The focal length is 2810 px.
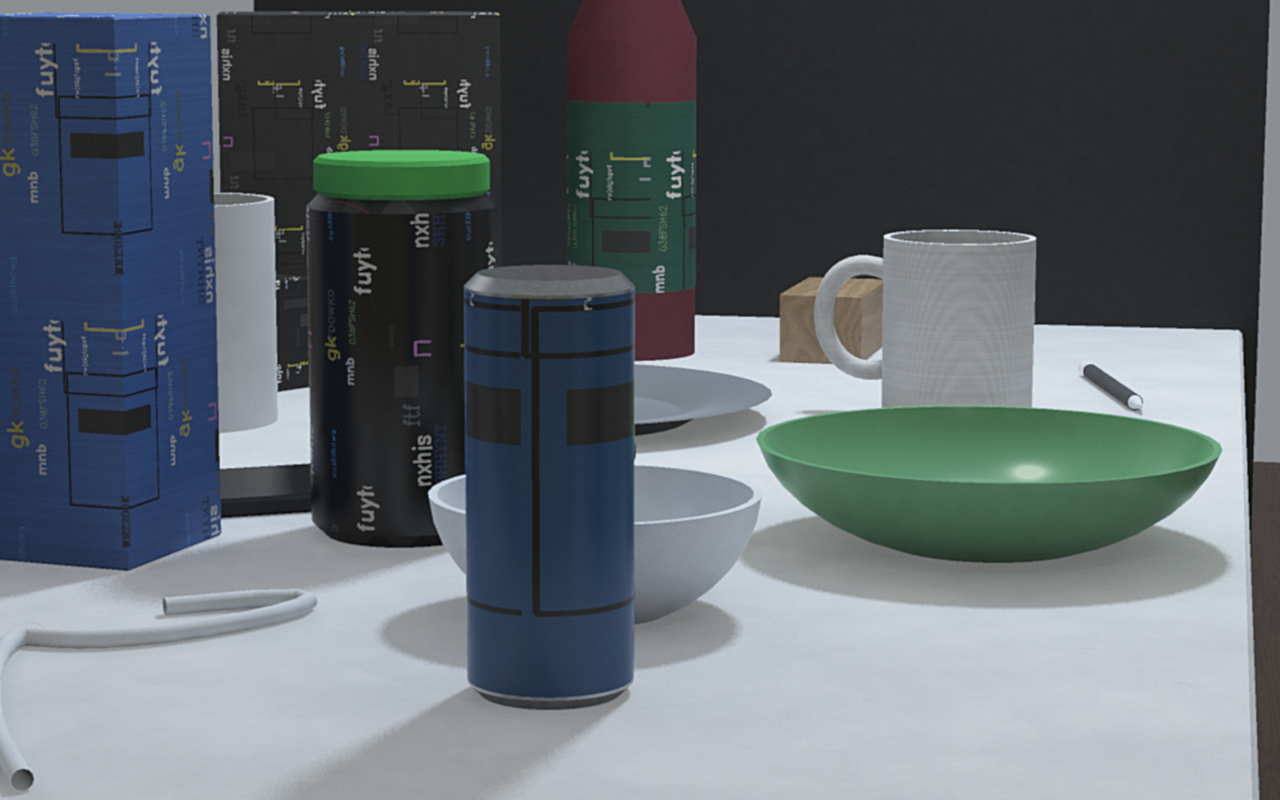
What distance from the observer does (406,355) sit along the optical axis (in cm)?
109.5

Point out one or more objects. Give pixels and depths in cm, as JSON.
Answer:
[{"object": "box", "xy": [107, 289], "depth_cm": 105.4}, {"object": "can", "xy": [549, 484], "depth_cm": 85.7}]

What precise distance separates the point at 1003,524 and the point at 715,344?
677mm

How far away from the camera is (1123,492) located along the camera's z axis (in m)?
1.043

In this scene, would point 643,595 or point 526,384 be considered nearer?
point 526,384

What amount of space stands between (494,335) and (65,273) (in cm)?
26.9

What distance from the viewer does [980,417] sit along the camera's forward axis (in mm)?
1207

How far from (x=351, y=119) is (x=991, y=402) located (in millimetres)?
423

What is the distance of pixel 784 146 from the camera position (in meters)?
1.821

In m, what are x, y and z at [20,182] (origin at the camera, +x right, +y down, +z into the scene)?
(-0.234, -0.082, 1.061)

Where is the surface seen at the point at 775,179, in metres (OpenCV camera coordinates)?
(0.088, -0.143, 1.825)

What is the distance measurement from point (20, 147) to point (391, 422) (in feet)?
0.578

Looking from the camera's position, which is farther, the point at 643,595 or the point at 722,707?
the point at 643,595

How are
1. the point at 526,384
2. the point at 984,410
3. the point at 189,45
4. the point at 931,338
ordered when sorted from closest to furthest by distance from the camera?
the point at 526,384
the point at 189,45
the point at 984,410
the point at 931,338

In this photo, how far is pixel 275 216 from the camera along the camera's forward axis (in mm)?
1601

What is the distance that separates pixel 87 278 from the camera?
1057 mm

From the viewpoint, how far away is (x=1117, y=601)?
1.022 metres

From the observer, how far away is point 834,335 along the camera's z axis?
145.1 cm
